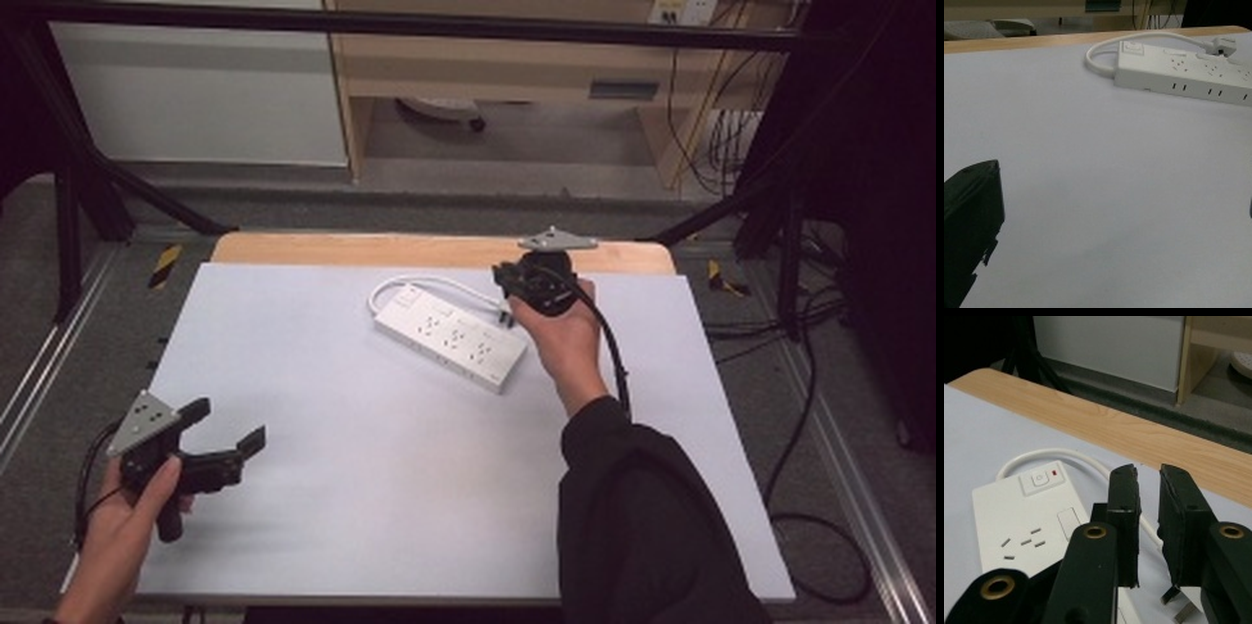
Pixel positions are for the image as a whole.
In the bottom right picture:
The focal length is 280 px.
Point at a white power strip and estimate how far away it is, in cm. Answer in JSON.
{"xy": [1025, 521], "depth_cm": 22.2}
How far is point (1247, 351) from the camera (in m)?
1.17
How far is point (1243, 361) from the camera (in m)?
1.56
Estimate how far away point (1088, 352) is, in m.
1.58
